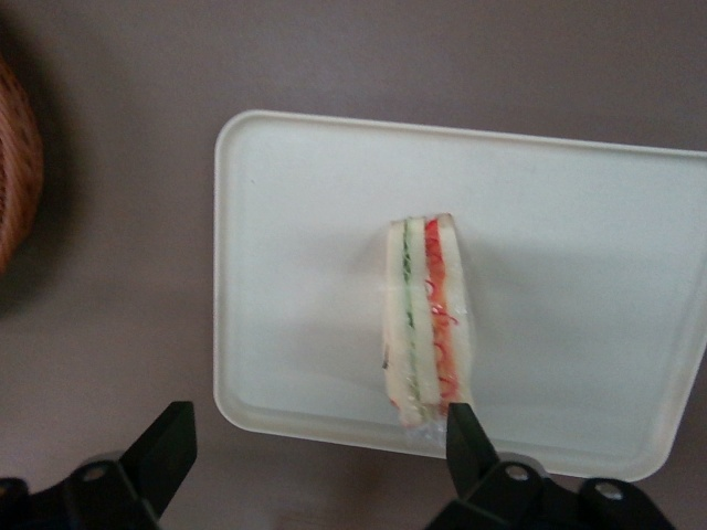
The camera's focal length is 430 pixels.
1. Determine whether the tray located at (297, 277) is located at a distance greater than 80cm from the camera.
no
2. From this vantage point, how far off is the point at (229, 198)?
about 33.3cm
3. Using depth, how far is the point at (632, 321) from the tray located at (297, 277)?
about 26.2cm
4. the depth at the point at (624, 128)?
about 29.3cm
